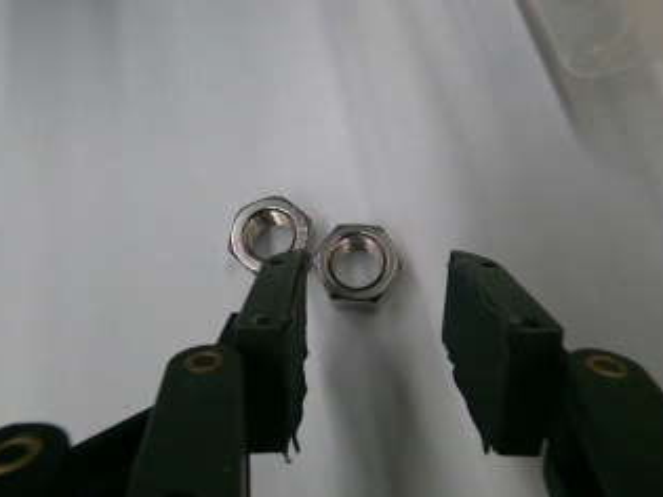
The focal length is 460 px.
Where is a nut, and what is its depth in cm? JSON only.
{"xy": [352, 236], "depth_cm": 12.7}
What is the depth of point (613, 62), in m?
0.147
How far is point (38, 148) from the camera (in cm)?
15.1
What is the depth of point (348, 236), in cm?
12.7
